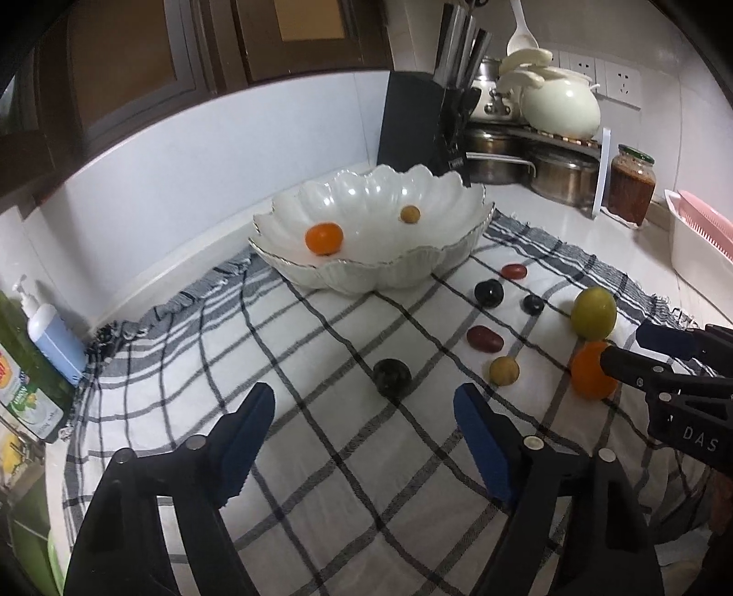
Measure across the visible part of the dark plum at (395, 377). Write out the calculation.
Actual span ≈ 2.7 cm
Edge pixels: (376, 387), (409, 371)
Span in the image = √((409 − 376)² + (387 − 371)²) = 37 px
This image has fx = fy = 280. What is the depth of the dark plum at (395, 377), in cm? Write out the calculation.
Distance = focal length × actual span ÷ span in the image = 280 × 2.7 ÷ 37 = 20.4 cm
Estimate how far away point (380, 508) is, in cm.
14.2
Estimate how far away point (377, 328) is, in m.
0.254
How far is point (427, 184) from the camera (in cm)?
38.0
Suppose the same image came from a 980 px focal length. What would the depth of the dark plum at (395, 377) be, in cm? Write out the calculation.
Distance = focal length × actual span ÷ span in the image = 980 × 2.7 ÷ 37 = 71.5 cm
